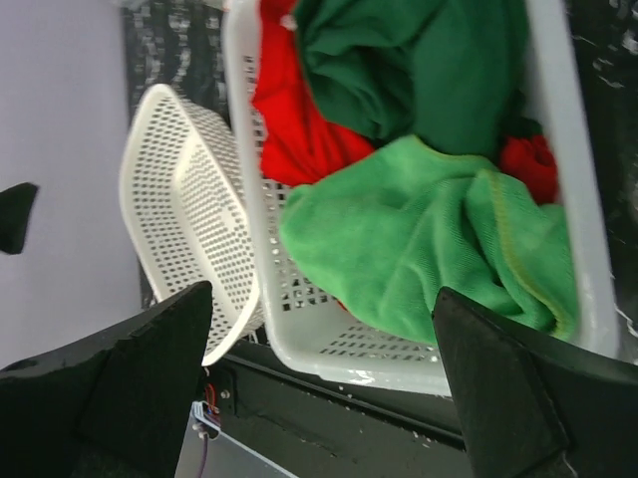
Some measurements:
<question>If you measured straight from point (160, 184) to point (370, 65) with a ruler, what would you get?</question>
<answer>About 47.5 centimetres.</answer>
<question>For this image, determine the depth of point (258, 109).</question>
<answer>Roughly 34.2 centimetres from the viewpoint.</answer>
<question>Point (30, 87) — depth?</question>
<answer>Maybe 72.2 centimetres.</answer>
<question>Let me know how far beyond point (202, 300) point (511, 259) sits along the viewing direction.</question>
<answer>My estimate is 7.6 centimetres.</answer>
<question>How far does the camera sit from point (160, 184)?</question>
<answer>Looks like 64.4 centimetres.</answer>
